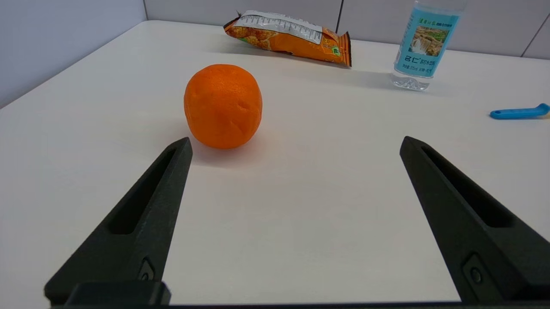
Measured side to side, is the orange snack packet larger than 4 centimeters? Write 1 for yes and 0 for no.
1
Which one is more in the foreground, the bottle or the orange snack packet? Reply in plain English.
Between the bottle and the orange snack packet, the one that comes first in depth is the bottle.
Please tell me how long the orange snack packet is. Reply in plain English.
Physically, the orange snack packet is about 21.3 centimeters in length.
